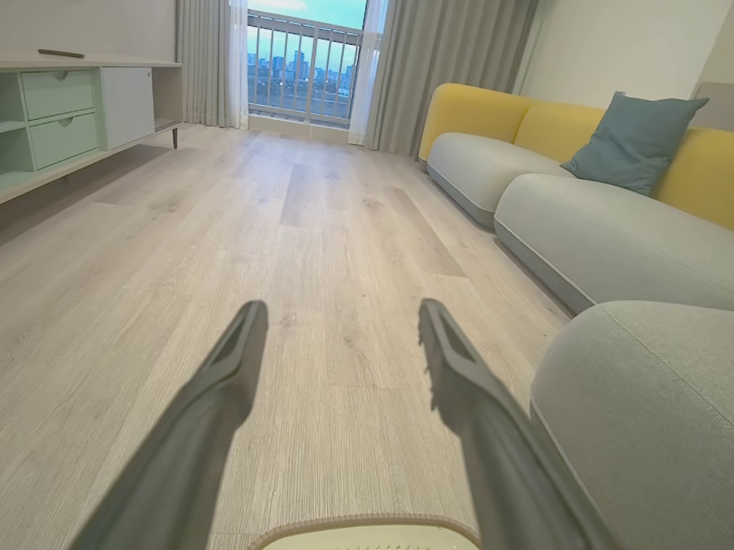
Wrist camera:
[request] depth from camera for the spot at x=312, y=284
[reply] Roughly 1.21 m from the viewpoint.
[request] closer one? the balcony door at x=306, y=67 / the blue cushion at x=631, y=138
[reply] The closer one is the blue cushion.
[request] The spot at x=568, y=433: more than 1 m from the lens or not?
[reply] nope
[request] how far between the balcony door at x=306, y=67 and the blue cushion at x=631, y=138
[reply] Roughly 2.93 m in a straight line.
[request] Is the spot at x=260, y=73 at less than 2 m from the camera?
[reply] nope
